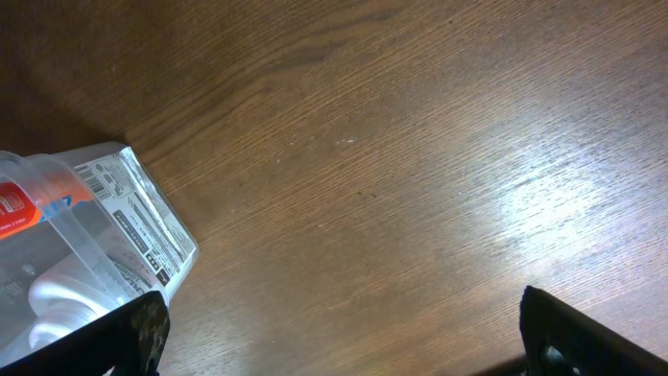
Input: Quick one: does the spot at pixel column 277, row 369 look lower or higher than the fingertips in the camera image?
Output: lower
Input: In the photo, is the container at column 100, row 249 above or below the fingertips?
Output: above
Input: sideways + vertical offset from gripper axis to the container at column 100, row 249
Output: left: 125 mm and down: 35 mm
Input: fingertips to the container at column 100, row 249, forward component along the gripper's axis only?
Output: roughly 78 mm
